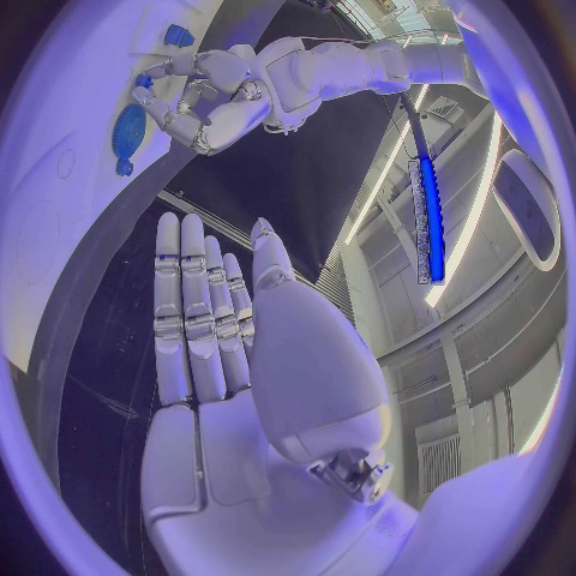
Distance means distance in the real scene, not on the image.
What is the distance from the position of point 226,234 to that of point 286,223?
0.40 m

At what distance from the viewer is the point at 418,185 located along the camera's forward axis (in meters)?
0.43

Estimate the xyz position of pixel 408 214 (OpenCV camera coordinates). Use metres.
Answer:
(2.233, -1.033, 2.226)

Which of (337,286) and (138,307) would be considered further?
(337,286)

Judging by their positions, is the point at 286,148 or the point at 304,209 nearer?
the point at 286,148

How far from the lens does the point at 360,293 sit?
2232mm

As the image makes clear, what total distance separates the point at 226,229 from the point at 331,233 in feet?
2.42

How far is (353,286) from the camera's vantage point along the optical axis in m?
2.15

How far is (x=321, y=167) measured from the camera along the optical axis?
86.5cm

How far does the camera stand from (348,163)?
2.848 feet

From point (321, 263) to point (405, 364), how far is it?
6.765ft

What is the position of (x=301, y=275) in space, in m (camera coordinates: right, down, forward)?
(0.153, -0.073, 1.242)

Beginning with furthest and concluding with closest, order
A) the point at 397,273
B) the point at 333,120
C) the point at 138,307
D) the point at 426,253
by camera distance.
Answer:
the point at 397,273 > the point at 333,120 > the point at 138,307 > the point at 426,253

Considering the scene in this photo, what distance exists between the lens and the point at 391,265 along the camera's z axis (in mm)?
2573

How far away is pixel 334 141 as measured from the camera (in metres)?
0.79

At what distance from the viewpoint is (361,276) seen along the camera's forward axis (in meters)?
2.52

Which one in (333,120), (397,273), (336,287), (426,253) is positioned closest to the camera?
(426,253)

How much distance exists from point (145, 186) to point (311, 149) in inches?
34.36

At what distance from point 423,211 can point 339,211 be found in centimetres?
64.6

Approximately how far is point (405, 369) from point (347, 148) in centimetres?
259.6

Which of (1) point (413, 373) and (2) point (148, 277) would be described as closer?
(2) point (148, 277)

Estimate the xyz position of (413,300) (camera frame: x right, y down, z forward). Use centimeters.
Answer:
(216.9, 17.8, 214.9)

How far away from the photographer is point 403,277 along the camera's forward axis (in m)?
2.34
